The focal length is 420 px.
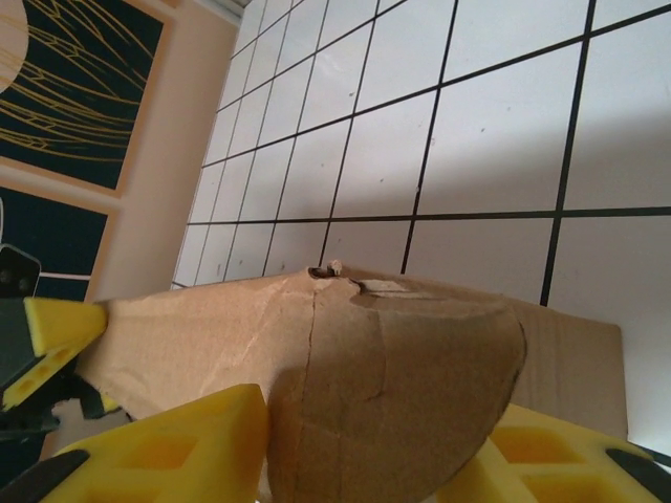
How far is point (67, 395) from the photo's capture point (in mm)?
303

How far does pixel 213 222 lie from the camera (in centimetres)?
60.1

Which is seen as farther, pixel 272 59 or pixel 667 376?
pixel 272 59

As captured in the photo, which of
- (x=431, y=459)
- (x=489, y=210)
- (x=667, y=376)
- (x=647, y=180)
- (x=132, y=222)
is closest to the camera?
(x=431, y=459)

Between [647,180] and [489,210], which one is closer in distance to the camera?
[647,180]

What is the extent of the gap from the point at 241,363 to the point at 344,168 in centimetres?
29.0

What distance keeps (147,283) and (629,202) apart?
0.700m

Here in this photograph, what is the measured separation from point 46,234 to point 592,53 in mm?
717

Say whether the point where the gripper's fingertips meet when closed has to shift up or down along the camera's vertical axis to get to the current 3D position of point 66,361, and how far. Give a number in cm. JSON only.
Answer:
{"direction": "down", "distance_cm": 2.5}

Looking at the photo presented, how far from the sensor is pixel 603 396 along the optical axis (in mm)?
160

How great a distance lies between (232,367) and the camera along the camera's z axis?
11.1cm

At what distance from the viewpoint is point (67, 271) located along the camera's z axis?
2.127 feet

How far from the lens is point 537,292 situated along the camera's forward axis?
211 millimetres

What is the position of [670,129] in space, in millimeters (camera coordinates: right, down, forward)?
(148, -56, 182)

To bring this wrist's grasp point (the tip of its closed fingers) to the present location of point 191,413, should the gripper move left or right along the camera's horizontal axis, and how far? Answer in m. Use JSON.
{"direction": "left", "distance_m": 0.029}

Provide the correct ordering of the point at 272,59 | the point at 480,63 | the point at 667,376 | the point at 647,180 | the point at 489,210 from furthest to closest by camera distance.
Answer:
the point at 272,59, the point at 480,63, the point at 489,210, the point at 647,180, the point at 667,376

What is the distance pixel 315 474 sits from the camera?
0.068 metres

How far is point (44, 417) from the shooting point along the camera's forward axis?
0.276m

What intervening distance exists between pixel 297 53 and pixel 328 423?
0.523 meters

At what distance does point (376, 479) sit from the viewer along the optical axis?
0.207ft

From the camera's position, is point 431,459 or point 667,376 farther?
point 667,376

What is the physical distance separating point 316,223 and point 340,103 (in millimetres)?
122

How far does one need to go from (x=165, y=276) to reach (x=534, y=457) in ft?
2.412

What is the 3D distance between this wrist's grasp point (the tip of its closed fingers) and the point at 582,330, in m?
0.113

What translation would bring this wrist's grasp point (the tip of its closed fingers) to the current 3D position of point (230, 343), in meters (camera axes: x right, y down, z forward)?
(-0.031, -0.010, 0.023)

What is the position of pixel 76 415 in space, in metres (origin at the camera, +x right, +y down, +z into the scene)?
(-0.417, 0.257, 0.660)

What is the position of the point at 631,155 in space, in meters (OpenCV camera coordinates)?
(0.138, -0.047, 0.191)
